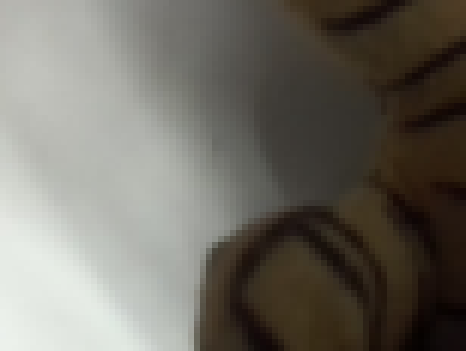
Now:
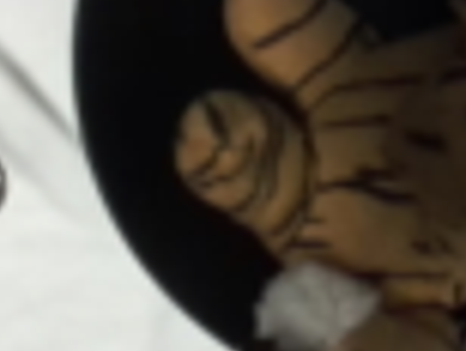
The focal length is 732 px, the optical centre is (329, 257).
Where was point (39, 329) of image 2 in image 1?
out of view
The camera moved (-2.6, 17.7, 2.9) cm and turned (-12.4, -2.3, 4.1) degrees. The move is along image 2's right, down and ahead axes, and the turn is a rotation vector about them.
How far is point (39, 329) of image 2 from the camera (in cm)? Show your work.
Match in image 1: out of view, so can't triangulate
Estimated depth ≈ 29.4 cm
